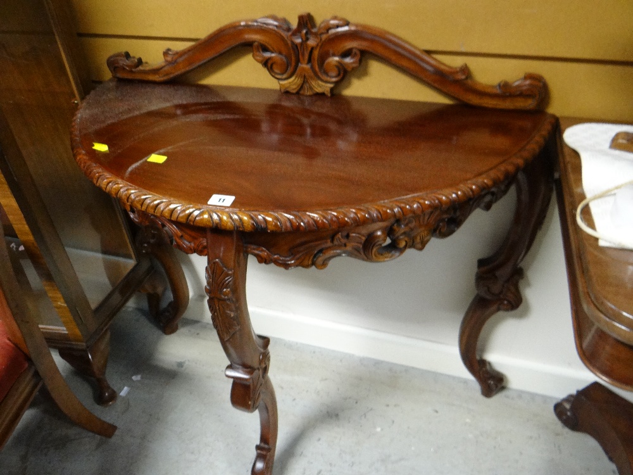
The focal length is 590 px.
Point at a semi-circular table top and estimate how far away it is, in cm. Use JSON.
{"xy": [296, 156], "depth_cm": 106.3}
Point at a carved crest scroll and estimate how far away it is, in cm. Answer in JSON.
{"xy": [329, 61], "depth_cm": 124.4}
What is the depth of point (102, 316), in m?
1.555
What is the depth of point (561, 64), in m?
1.165
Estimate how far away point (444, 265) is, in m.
1.534
